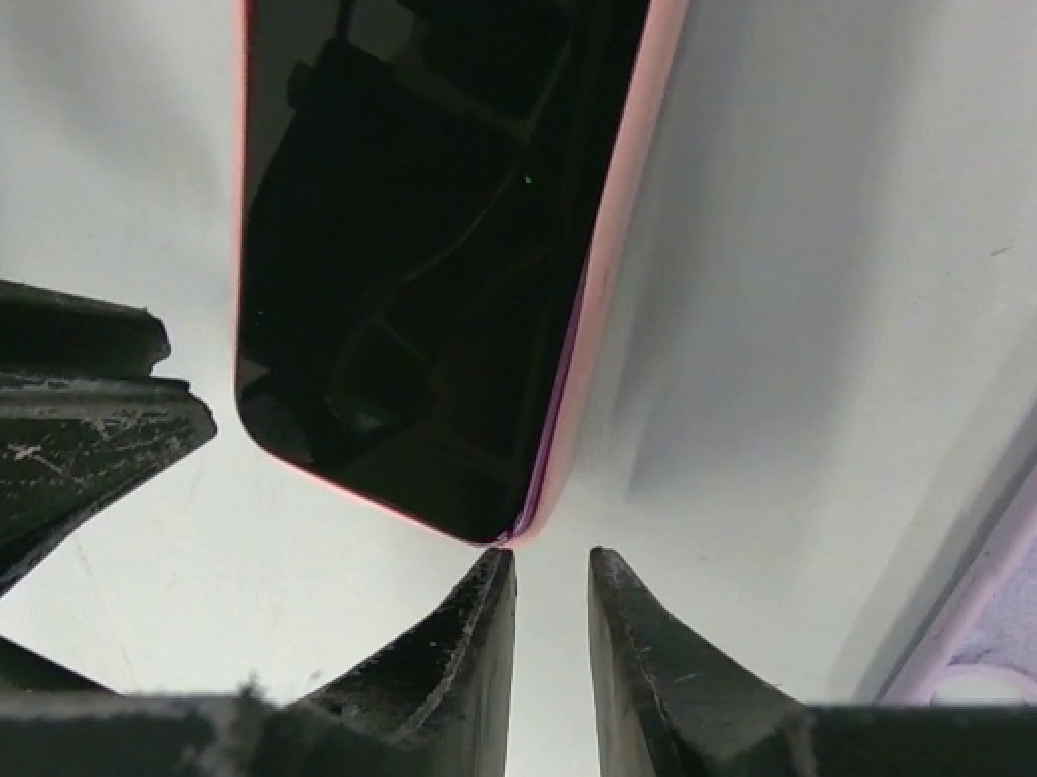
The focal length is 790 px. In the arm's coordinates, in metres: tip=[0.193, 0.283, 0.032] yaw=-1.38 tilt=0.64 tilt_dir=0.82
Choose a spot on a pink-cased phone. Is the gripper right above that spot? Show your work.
Pink-cased phone: pixel (456, 514)
Spot straight below the gripper: (584, 531)
Gap right in the image ≈ -0.022 m
Gap up in the image ≈ 0.005 m
Image right, in the arm's axes = (cos(yaw), sin(yaw)) = (cos(-1.38), sin(-1.38)) = (0.190, -0.982)
Image up, in the arm's axes = (-sin(yaw), cos(yaw)) = (0.982, 0.190)
Move = gap right × image right + gap up × image up = -0.022 × (0.190, -0.982) + 0.005 × (0.982, 0.190) = (0.001, 0.023) m
New position = tip + move = (0.193, 0.283) + (0.001, 0.023) = (0.194, 0.306) m
Length of the move = √(0.001² + 0.023²) = 0.023 m
Lined up (within 0.02 m)? 0.023 ≥ 0.02, so no
